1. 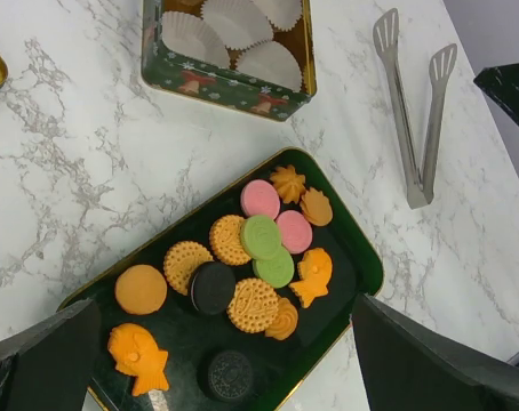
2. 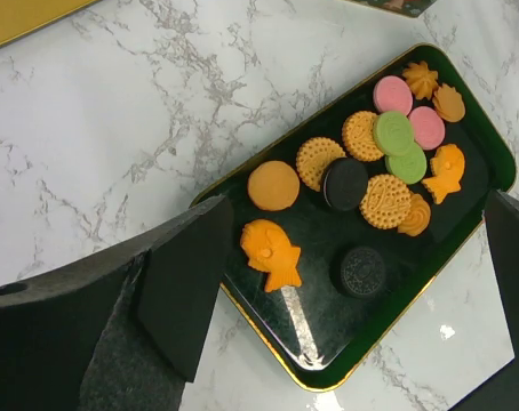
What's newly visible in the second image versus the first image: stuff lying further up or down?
down
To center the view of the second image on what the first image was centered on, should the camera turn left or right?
right
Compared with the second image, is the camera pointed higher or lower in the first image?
higher
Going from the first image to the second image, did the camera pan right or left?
left
